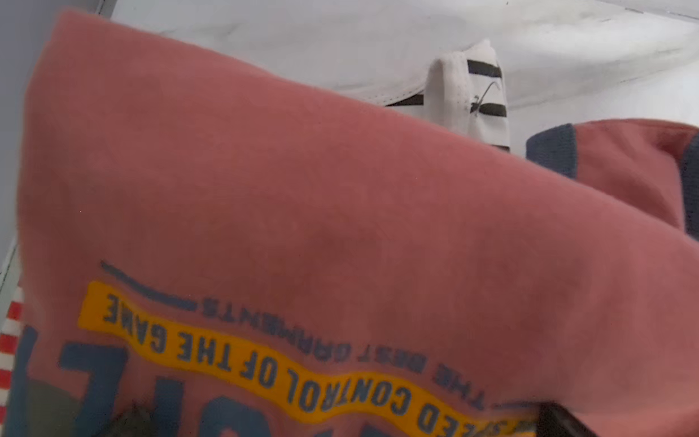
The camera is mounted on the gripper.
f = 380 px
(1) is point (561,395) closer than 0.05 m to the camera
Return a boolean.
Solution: false
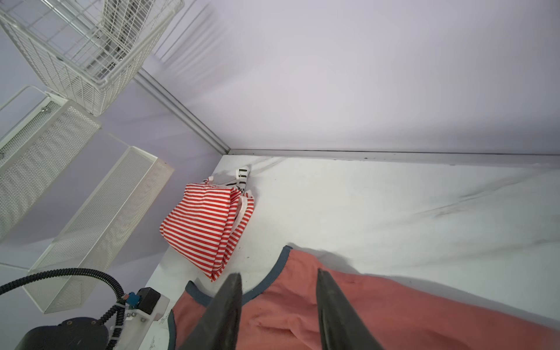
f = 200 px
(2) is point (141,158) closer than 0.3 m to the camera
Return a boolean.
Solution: false
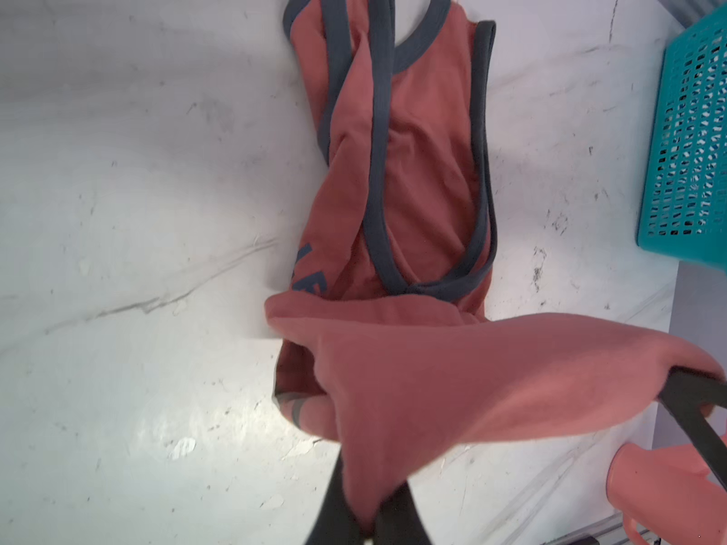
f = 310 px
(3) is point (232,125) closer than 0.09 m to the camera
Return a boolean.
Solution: false
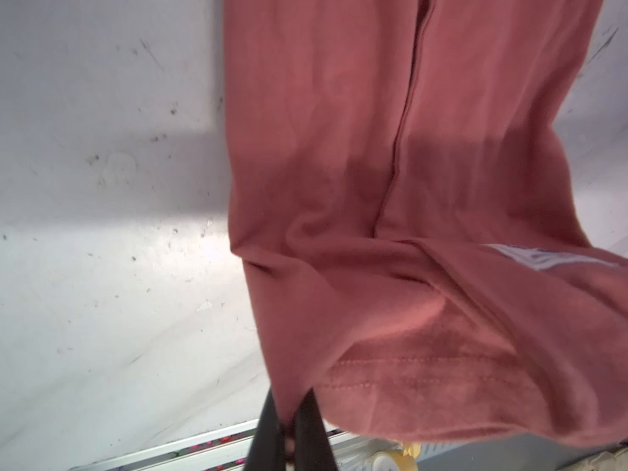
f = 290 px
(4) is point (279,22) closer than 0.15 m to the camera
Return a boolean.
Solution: true
